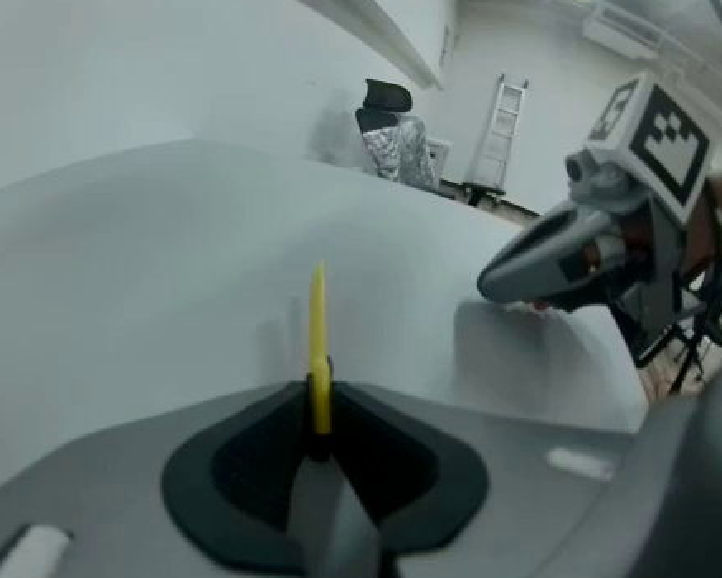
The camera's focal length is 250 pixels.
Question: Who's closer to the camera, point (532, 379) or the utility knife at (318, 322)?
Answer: utility knife at (318, 322)

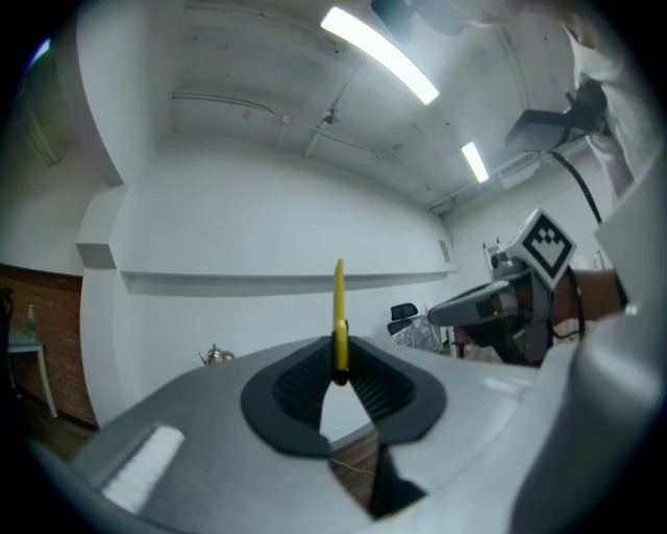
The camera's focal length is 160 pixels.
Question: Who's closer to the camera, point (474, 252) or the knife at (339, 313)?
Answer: knife at (339, 313)

